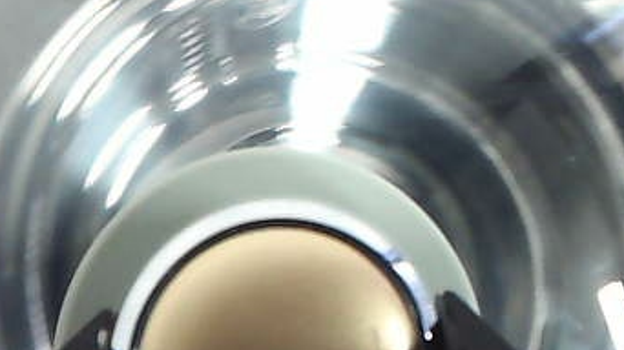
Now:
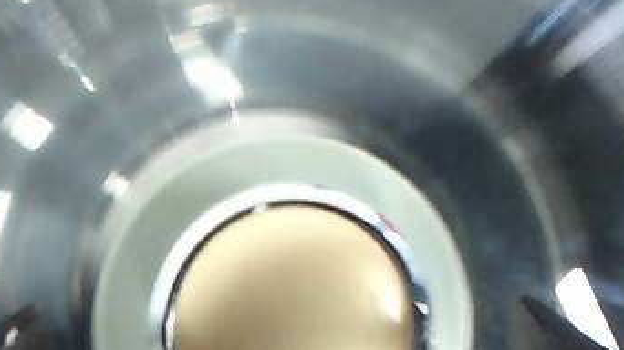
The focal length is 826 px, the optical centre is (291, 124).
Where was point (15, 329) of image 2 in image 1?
on the gripper
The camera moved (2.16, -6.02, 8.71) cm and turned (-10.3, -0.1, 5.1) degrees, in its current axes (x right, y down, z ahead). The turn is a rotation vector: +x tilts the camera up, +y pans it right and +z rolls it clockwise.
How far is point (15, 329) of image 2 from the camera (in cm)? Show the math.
Match in image 1: it moves with the camera, so can't triangulate
Depth by eye ≈ 11.4 cm
